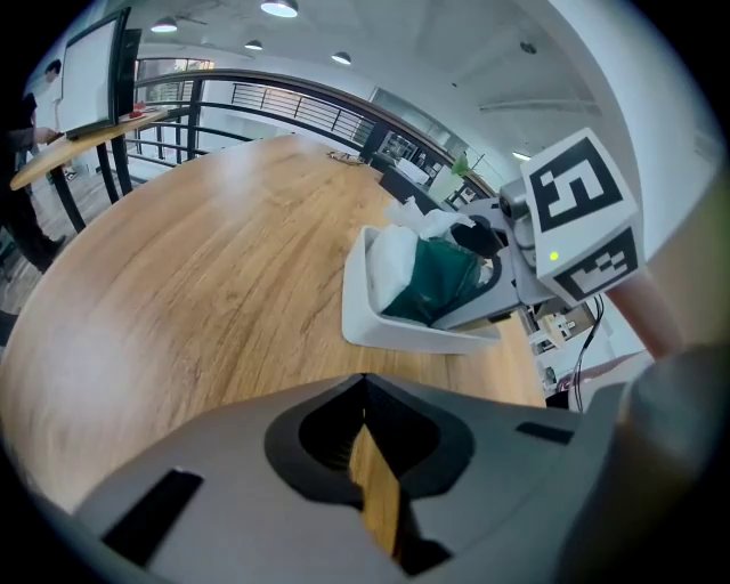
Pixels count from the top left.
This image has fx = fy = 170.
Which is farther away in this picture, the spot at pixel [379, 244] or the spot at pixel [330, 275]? Probably the spot at pixel [330, 275].
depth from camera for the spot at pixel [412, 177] Around 47.6 centimeters.
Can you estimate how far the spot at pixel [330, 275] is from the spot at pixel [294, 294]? Estimated: 5.2 centimeters.
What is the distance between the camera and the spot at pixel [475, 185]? The depth is 77.0 centimeters.
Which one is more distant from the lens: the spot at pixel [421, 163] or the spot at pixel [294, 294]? The spot at pixel [421, 163] is deeper.
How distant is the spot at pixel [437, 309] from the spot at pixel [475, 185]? roughly 102.3 centimeters
